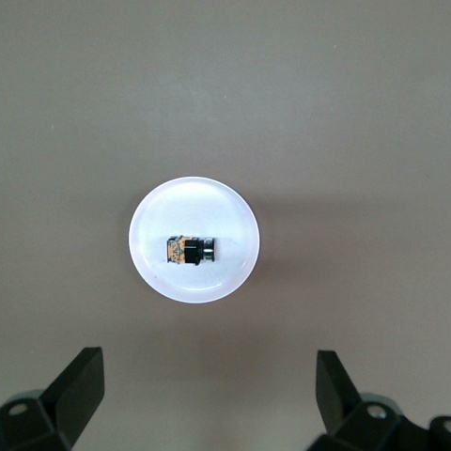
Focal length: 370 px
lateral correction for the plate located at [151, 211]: left
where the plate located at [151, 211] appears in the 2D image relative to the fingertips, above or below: above
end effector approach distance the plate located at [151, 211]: 36 cm
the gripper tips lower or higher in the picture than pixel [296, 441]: higher
